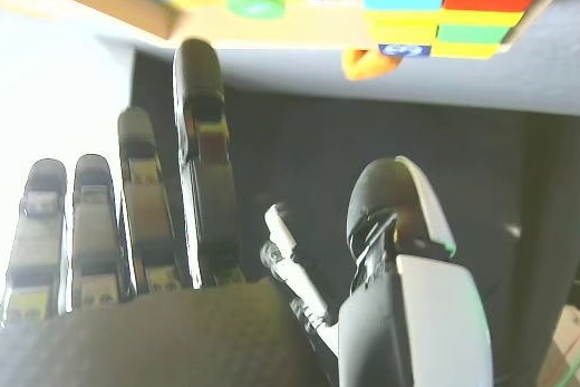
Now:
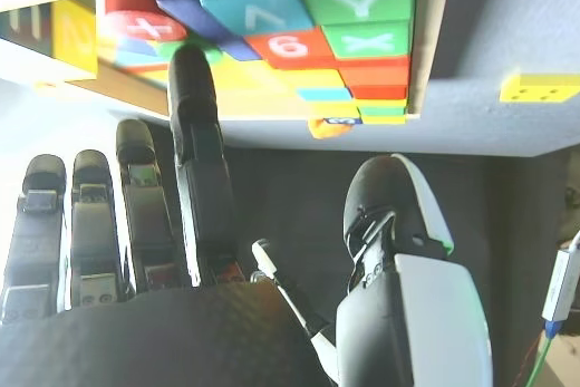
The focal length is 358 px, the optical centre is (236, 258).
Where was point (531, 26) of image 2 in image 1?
out of view
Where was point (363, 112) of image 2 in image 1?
[441, 35]
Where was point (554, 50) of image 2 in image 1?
out of view
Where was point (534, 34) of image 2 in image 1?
out of view
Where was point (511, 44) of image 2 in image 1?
out of view
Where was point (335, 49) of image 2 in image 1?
out of view
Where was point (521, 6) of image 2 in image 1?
out of view
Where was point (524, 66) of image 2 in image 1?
out of view
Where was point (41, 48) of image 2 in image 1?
out of view
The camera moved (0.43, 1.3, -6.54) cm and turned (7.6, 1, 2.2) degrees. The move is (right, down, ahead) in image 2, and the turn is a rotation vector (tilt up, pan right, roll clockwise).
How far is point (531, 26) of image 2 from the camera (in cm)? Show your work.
Same point in image 1: out of view, so can't triangulate
Depth by eye ≈ 18.3 cm
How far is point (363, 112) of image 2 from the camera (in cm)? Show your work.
Same point in image 1: (441, 35)
Lens distortion: too large to triangulate
Depth by eye ≈ 24.4 cm
